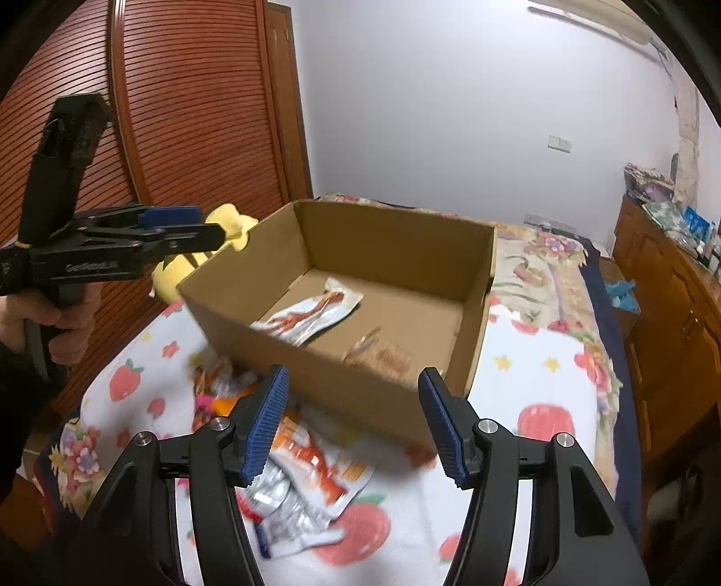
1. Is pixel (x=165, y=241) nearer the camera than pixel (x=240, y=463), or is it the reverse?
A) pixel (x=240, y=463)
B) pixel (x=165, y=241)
A
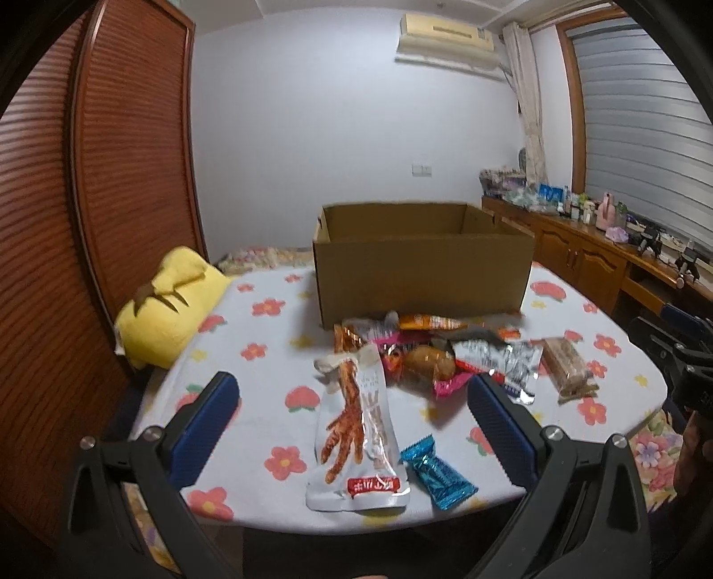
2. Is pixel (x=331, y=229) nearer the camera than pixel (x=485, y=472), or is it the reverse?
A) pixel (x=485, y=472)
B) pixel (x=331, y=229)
A
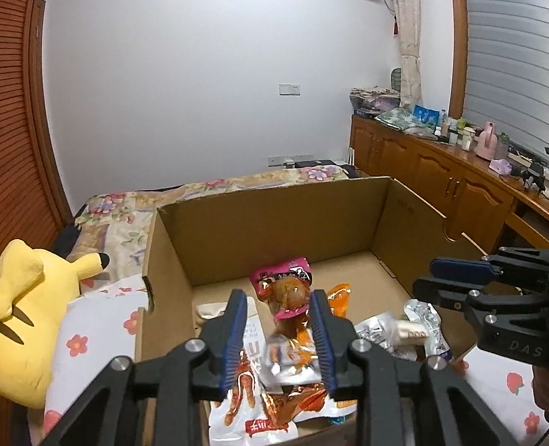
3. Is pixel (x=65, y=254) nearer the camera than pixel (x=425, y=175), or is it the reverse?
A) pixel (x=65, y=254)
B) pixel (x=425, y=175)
A
